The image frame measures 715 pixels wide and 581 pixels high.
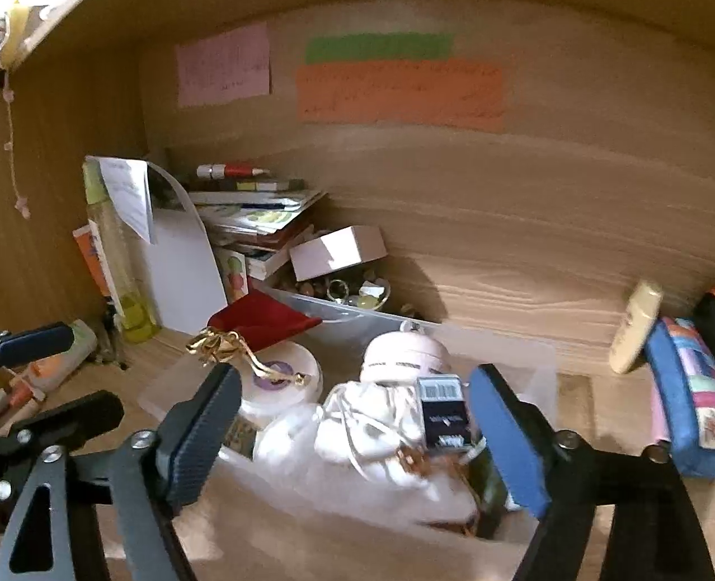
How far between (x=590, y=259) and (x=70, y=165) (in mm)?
599

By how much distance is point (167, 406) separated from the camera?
0.21m

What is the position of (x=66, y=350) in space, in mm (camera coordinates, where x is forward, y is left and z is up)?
(155, 178, -38)

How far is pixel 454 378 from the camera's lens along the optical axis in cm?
19.2

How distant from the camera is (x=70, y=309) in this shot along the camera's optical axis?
330 mm

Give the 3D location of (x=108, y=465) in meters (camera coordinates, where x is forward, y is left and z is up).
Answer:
(0.061, 0.061, -0.044)

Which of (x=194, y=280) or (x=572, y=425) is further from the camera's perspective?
(x=194, y=280)

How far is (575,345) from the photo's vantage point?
0.33 m

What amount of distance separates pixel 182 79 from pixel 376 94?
0.26 m

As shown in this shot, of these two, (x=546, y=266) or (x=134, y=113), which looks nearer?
(x=546, y=266)

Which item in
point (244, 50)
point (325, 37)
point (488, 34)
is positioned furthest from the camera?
point (244, 50)

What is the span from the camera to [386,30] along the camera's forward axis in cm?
25.1

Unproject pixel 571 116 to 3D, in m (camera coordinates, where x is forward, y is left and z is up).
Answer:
(0.234, -0.190, 0.152)

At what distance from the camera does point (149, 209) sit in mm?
224

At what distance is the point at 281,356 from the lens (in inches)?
9.56

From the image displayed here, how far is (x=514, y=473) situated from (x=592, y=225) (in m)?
0.29

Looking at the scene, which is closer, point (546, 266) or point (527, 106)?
point (527, 106)

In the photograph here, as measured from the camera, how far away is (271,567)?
163 mm

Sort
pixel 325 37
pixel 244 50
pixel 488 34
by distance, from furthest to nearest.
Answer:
pixel 244 50 → pixel 325 37 → pixel 488 34

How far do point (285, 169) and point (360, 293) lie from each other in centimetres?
16.3

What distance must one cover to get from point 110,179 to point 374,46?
28.1 centimetres

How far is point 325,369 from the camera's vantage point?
0.32m

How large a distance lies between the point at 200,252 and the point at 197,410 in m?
0.24
